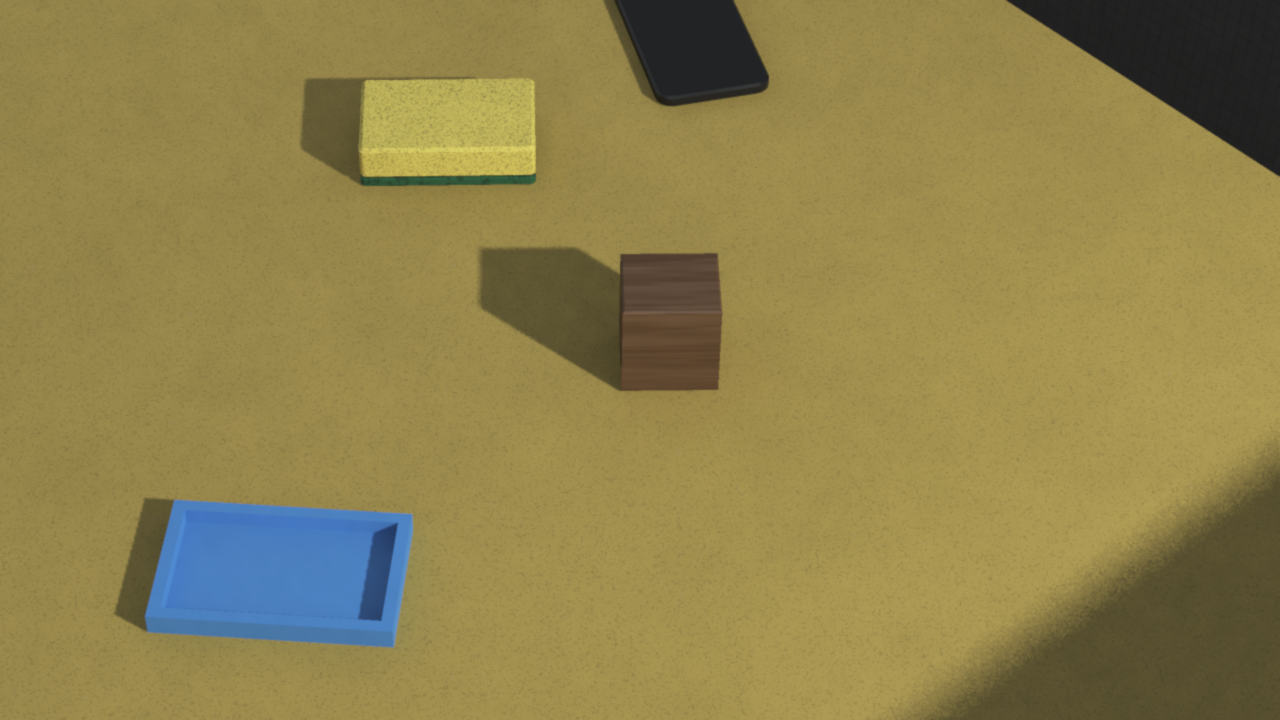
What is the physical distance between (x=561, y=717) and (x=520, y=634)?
0.176 feet

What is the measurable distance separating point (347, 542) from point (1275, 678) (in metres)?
0.451

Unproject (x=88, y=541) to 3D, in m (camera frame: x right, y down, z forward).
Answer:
(-0.271, 0.089, 1.331)

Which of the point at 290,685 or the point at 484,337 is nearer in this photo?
the point at 290,685

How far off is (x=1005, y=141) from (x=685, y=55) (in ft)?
0.640

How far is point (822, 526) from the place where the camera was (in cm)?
134.7

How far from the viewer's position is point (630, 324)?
54.19 inches

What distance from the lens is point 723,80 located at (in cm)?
158.3

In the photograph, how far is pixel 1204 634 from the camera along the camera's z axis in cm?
130.2

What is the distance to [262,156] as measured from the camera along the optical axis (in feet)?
5.050

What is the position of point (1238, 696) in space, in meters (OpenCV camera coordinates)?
(0.282, 0.158, 1.276)

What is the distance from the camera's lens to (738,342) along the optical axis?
1439 millimetres

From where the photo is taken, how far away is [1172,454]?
4.549 feet

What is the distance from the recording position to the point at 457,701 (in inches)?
49.80

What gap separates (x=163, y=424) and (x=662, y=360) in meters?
0.258

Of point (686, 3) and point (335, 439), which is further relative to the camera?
point (686, 3)

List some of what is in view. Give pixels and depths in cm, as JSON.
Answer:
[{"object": "block", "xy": [670, 321], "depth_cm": 137.6}]

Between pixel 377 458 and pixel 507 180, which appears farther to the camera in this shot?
pixel 507 180
